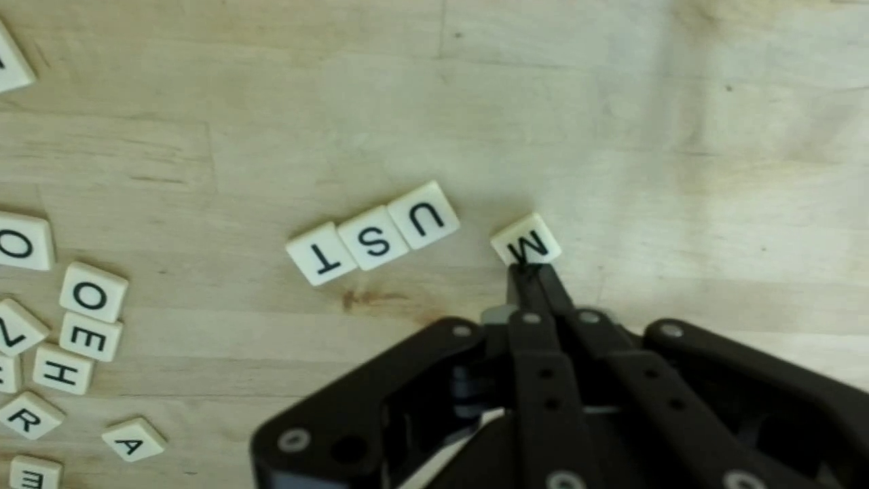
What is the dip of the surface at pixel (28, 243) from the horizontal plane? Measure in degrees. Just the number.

1

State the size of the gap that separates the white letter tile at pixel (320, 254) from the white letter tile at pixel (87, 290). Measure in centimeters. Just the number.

5.8

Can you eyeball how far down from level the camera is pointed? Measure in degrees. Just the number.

61

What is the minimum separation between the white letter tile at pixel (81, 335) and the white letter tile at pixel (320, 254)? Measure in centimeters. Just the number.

7.1

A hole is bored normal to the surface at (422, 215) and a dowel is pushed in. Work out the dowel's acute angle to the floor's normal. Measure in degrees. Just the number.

3

